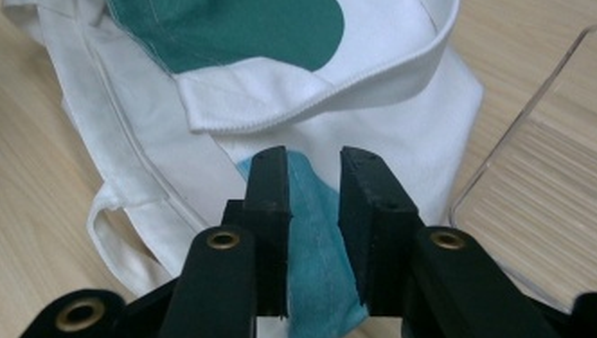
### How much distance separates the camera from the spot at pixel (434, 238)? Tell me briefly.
In this image, the depth of the spot at pixel (434, 238) is roughly 7.5 cm.

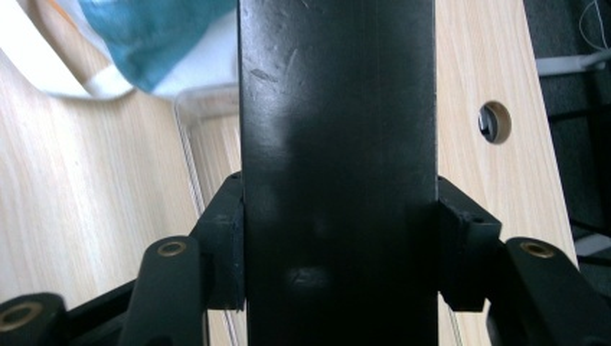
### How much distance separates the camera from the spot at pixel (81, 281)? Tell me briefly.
In this image, the depth of the spot at pixel (81, 281) is roughly 22.1 cm.

